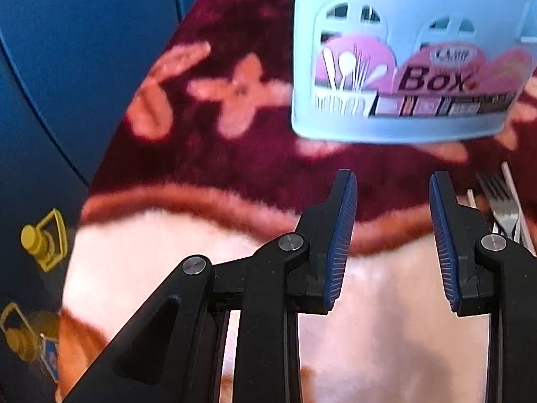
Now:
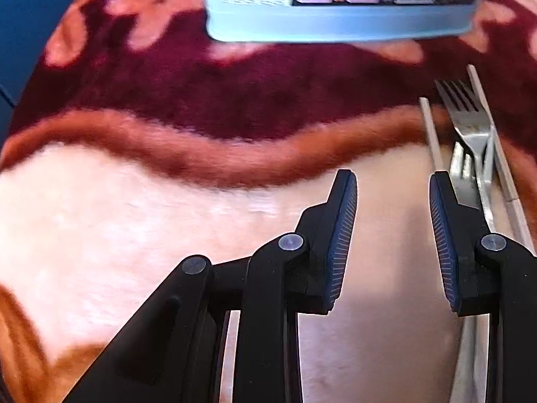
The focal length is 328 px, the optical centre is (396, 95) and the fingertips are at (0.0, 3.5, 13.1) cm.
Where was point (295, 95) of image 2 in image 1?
[374, 188]
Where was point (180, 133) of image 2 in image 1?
[284, 214]
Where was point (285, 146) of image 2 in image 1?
[370, 227]
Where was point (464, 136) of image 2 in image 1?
[499, 219]
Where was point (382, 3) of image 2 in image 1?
[438, 115]
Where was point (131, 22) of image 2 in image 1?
[217, 109]
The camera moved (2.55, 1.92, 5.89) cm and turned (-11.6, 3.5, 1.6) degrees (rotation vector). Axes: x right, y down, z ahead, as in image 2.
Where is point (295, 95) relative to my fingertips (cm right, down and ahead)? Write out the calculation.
Same point in image 1: (374, 188)
Lens distortion: small
Without the rotation = (374, 188) rotated by (11.6, -3.5, -1.6) degrees = (356, 120)
Shift in x = 356 − 295 = 61 px
Pixels from centre = 356 − 396 = -40 px
Depth = (focal length × move right − pixels from centre × move ahead) / shift = (328 × 2.55 − (-40) × 5.89) / 61 = (836.4 − (-235.6)) / 61 = 1072 / 61 = 17.6 cm
Right of the camera ≈ -5.6 cm
Down from the camera ≈ 0.0 cm
From the fingertips = (right, down, depth) − fingertips = (-5.6, 0.0, 17.6) − (0.0, 3.5, 13.1) = (-5.6, -3.5, 4.5) cm
Is that point where the fingertips would close? no
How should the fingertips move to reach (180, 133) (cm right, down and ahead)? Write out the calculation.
Same point in image 1: (284, 214)
Lens distortion: too large to triangulate
Depth ≈ 13.4 cm
Right of the camera ≈ -10.5 cm
Down from the camera ≈ 1.9 cm
From the fingertips = (right, down, depth) − fingertips = (-10.5, 1.9, 13.4) − (0.0, 3.5, 13.1) = (-10.5, -1.6, 0.3) cm
Is that point where the fingertips would close? no
